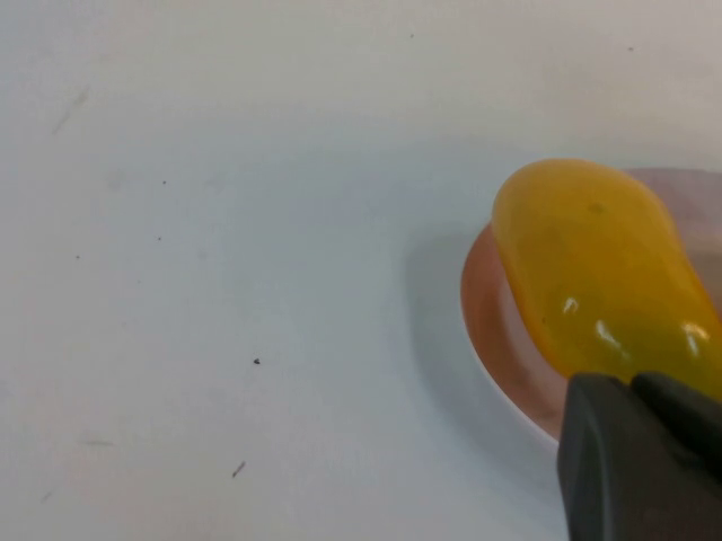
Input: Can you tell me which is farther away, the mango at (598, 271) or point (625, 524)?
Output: the mango at (598, 271)
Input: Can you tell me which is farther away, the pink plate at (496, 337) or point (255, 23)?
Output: point (255, 23)
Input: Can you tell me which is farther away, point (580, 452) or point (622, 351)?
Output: point (622, 351)
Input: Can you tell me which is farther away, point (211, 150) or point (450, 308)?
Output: point (211, 150)
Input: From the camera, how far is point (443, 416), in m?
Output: 0.257m
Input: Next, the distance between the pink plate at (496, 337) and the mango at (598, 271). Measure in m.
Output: 0.066m
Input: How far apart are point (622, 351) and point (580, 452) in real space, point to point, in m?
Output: 0.117m
